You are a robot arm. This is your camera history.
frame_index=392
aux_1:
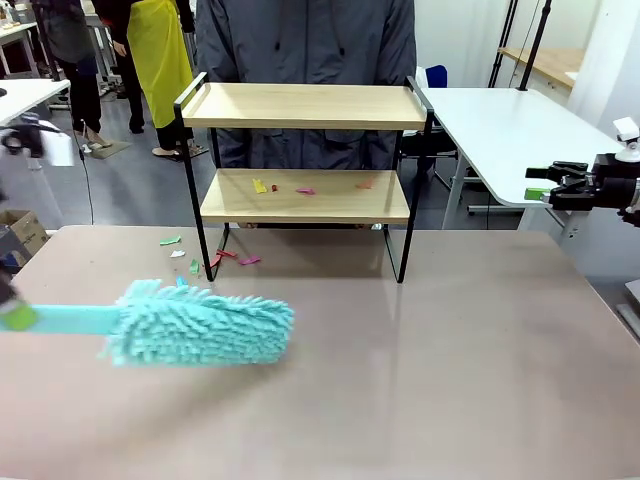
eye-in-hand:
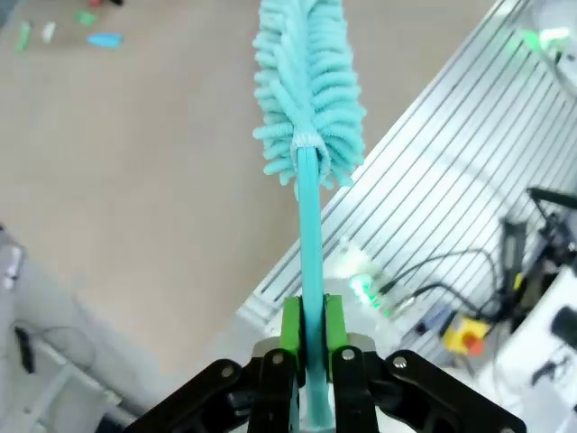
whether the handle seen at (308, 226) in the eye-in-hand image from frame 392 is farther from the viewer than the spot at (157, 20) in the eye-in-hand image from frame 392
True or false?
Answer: False.
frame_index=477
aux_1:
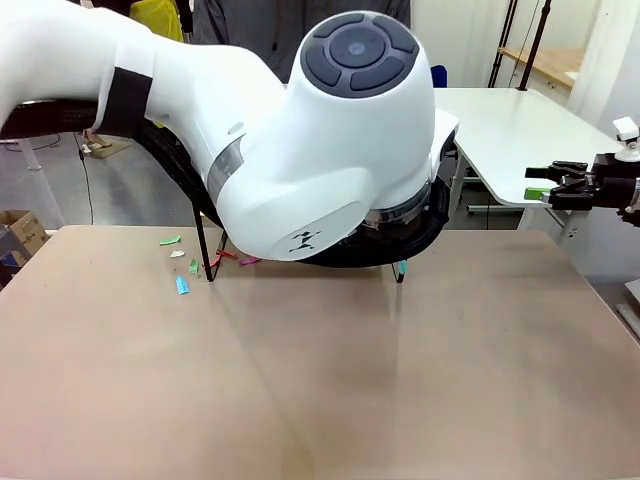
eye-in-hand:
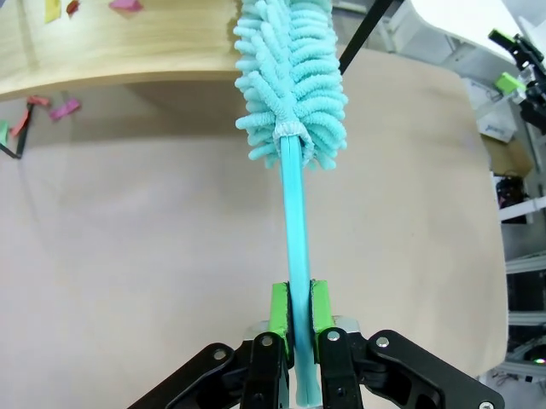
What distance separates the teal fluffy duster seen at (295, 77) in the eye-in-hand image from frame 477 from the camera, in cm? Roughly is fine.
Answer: Around 15 centimeters.
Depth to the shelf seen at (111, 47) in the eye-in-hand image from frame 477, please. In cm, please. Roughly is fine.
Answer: Around 22 centimeters.
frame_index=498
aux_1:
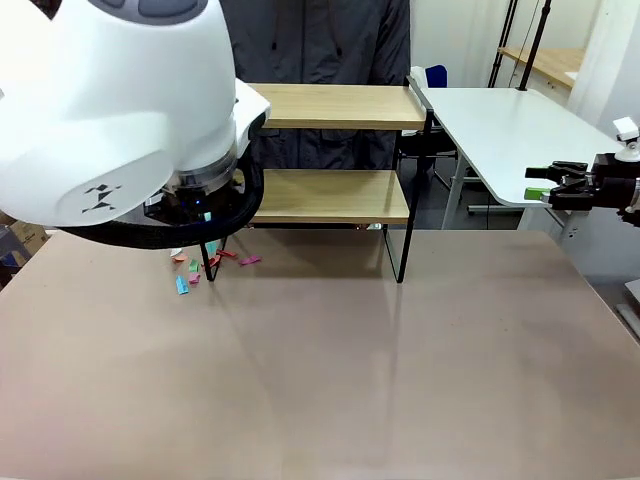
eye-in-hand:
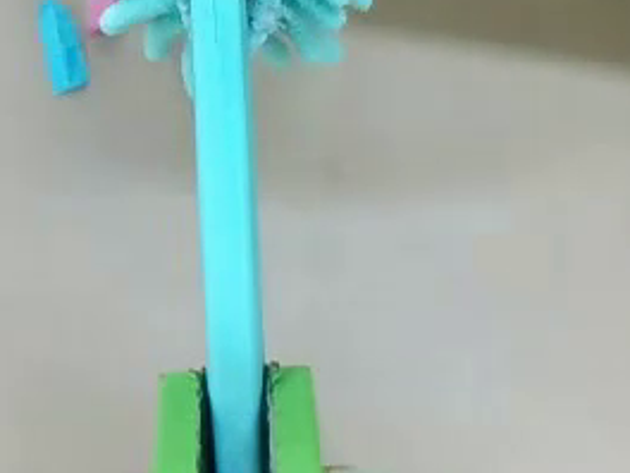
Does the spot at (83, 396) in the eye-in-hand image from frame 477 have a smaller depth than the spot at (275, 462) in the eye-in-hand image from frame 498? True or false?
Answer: False.
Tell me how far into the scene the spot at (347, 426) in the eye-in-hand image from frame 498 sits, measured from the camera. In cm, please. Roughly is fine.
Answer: Around 41 centimeters.
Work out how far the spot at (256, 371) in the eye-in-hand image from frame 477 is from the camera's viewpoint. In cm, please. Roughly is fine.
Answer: Around 9 centimeters.
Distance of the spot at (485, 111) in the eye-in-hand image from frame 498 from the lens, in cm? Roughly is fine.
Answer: Around 43 centimeters.
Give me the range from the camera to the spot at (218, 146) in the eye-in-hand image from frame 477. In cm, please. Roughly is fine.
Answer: Around 40 centimeters.
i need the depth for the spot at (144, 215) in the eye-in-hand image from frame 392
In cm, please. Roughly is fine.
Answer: Around 41 centimeters.
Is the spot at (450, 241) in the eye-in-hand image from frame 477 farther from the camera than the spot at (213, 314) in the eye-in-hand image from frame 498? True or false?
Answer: True.
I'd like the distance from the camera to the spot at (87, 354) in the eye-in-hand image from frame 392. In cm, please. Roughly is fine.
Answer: Around 145 centimeters.
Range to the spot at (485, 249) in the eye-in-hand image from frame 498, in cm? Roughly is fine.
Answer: Around 42 centimeters.
